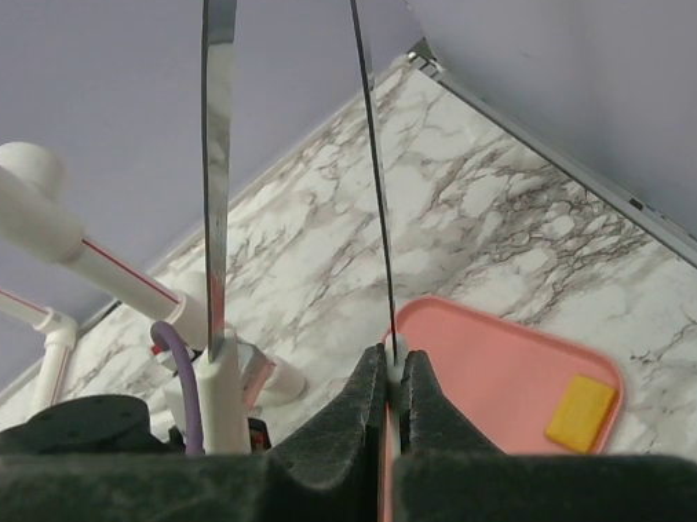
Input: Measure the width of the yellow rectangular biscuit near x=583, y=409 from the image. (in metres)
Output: About 0.034 metres.
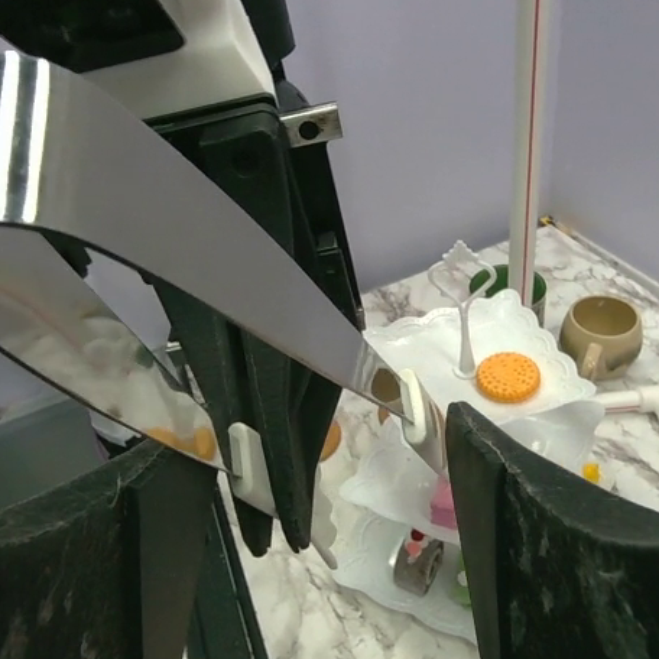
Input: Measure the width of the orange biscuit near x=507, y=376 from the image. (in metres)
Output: About 0.047 metres.
